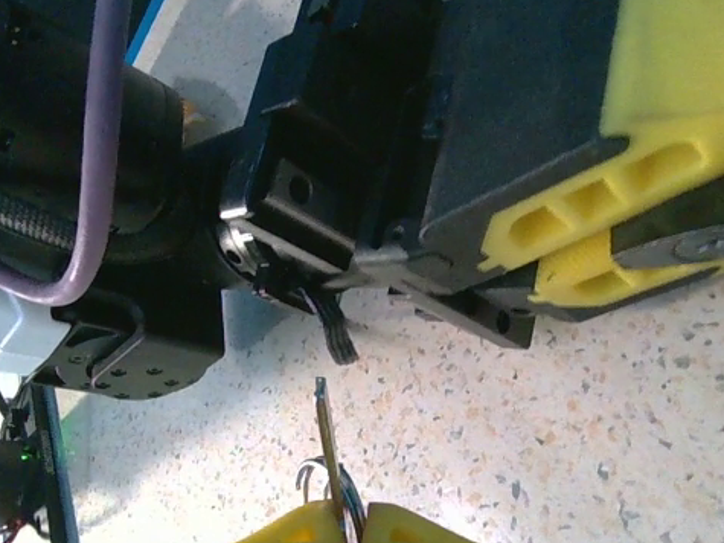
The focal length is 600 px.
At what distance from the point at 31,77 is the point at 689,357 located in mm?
179

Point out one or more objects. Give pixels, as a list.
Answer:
- key (328,435)

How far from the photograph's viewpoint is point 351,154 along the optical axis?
13.1cm

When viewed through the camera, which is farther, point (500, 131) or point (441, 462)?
point (441, 462)

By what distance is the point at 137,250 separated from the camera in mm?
181

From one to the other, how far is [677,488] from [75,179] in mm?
171

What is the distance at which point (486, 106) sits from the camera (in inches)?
4.39

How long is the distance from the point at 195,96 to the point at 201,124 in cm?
3.5

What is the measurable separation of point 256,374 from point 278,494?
0.059 m

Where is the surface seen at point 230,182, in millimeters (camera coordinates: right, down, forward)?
(-27, -18, 126)

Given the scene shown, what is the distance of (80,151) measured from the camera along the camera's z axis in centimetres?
15.4

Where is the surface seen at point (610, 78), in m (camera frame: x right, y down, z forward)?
(0.038, -0.030, 0.095)

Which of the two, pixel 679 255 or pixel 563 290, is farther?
pixel 563 290

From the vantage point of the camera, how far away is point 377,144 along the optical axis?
0.133m

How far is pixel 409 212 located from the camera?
0.128m

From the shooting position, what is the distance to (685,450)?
14.5cm

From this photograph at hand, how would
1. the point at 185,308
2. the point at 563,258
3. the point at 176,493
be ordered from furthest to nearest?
the point at 176,493
the point at 185,308
the point at 563,258

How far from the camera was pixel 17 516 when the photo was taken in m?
0.402
